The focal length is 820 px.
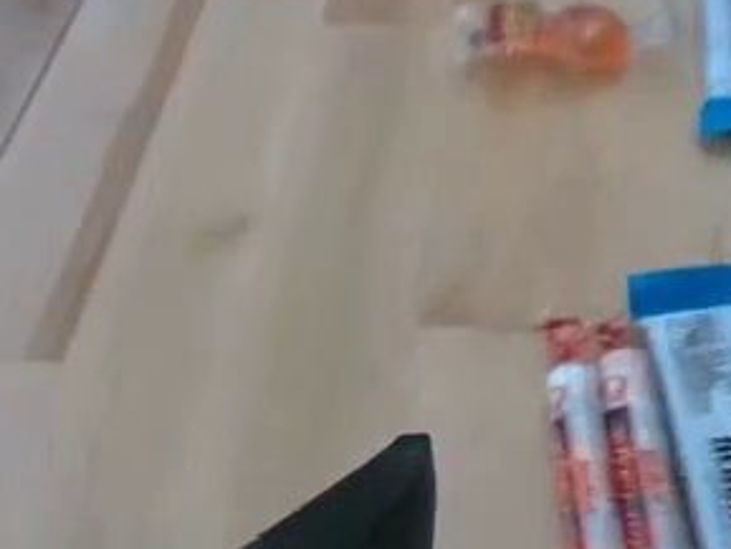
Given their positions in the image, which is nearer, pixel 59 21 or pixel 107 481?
pixel 107 481

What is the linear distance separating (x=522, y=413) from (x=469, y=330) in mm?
27

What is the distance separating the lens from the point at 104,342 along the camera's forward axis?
0.722 feet

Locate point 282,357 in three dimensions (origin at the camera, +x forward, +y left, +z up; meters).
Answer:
(0.208, 0.020, -0.021)

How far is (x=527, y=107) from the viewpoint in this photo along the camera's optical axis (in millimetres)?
250

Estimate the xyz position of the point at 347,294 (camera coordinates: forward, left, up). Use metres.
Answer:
(0.217, 0.004, -0.005)

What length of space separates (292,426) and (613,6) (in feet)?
0.592

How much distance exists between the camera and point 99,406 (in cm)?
20.8

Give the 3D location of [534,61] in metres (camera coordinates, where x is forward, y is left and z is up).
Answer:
(0.260, -0.055, 0.068)

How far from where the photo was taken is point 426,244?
0.223m

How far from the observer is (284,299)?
21.9 cm

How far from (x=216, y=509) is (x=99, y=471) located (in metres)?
0.030

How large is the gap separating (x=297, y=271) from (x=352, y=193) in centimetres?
3.0

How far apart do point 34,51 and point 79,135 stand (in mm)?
49

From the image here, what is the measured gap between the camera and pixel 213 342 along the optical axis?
21.5 centimetres

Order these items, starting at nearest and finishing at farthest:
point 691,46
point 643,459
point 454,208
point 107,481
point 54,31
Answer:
point 643,459 → point 107,481 → point 454,208 → point 691,46 → point 54,31

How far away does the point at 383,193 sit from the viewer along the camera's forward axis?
0.778 feet

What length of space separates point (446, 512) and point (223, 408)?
60 millimetres

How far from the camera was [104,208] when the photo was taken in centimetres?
25.0

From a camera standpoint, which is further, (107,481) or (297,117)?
(297,117)

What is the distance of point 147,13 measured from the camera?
305 millimetres

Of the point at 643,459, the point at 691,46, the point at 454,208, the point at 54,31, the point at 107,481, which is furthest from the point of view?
the point at 54,31

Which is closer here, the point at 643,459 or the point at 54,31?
the point at 643,459
